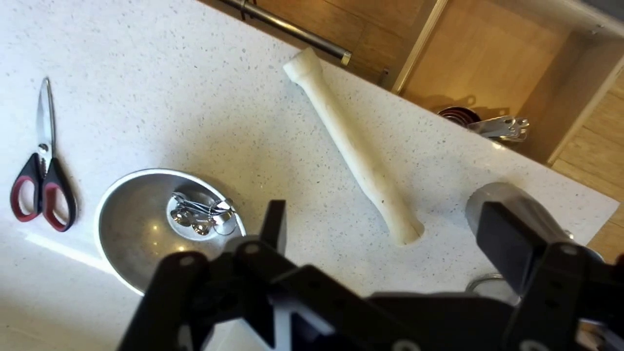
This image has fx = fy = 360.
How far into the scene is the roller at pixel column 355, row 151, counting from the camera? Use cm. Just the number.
43.6
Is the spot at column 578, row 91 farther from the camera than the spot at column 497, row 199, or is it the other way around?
spot at column 578, row 91
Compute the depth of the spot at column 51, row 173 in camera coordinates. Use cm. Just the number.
50.2
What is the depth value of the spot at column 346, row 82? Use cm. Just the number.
43.9
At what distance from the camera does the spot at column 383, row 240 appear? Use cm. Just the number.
51.5
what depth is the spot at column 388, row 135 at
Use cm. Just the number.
45.9
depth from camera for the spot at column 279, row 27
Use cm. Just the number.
48.8
